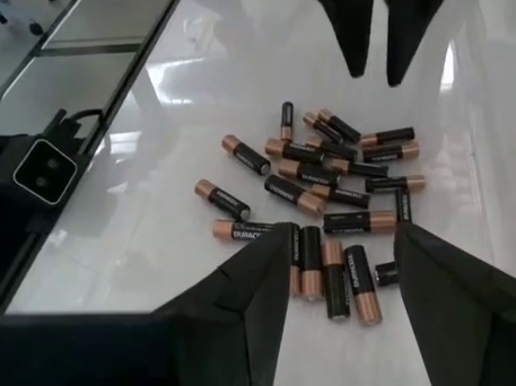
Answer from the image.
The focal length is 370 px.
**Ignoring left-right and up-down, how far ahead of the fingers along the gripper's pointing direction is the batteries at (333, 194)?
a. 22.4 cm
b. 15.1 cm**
b. 15.1 cm

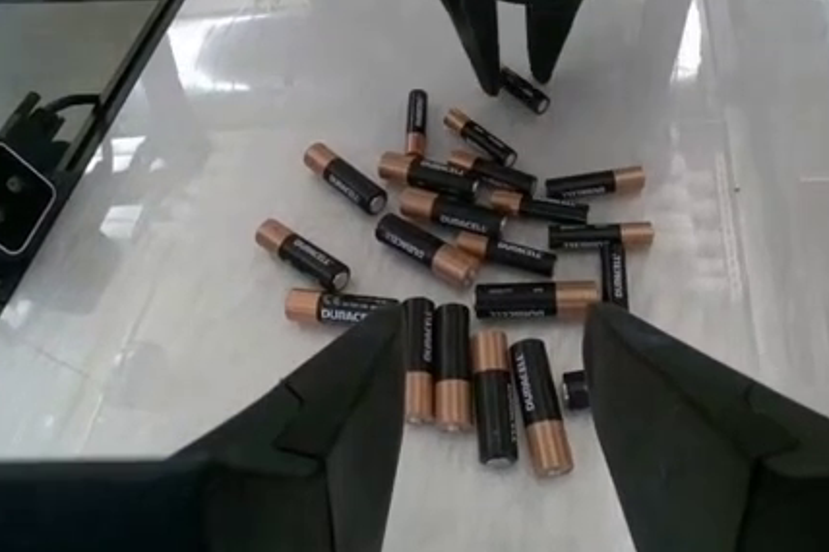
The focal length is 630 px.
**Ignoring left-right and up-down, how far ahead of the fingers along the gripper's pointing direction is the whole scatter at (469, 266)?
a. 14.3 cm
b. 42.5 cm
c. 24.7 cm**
a. 14.3 cm

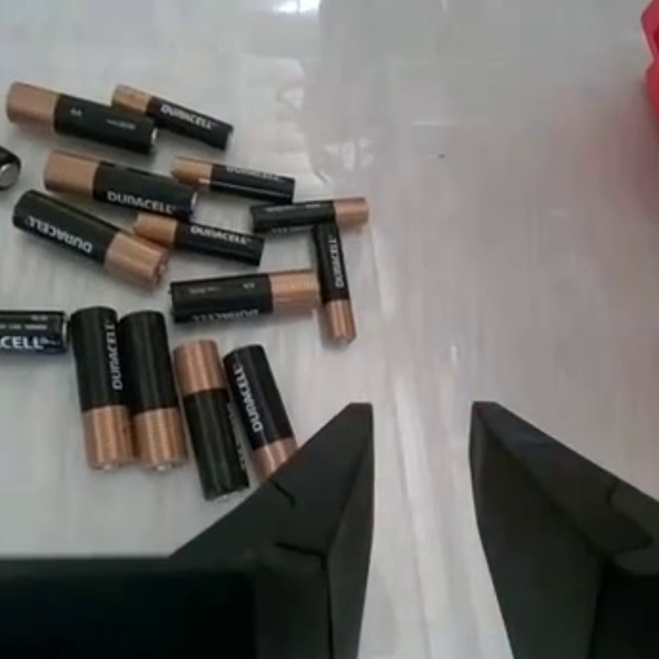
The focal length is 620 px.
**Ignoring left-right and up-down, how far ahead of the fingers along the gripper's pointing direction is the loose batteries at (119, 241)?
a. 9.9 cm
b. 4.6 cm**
a. 9.9 cm

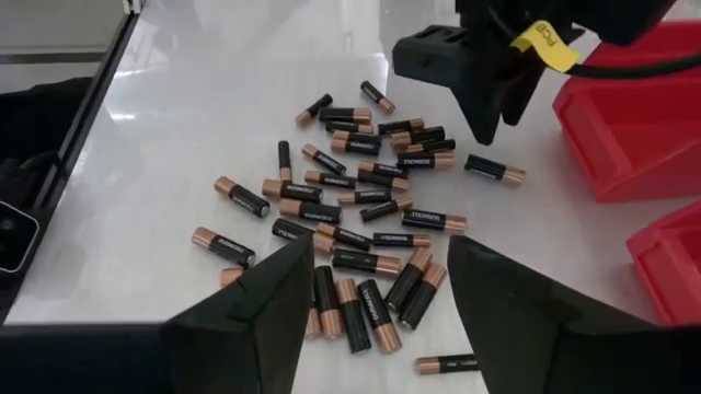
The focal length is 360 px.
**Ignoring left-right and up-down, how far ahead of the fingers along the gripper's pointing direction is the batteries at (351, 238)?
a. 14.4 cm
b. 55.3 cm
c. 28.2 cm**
a. 14.4 cm

